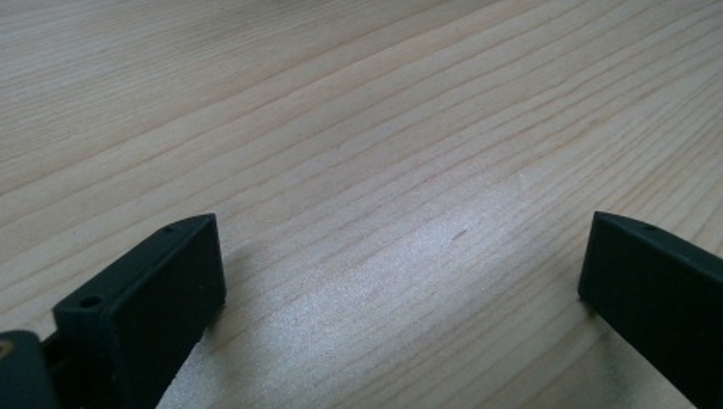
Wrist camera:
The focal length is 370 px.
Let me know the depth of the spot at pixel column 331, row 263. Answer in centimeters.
It's 12.5 cm away.
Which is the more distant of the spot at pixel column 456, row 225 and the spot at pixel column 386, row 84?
It would be the spot at pixel column 386, row 84.
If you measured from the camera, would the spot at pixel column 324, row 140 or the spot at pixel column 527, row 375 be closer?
The spot at pixel column 527, row 375 sits closer.
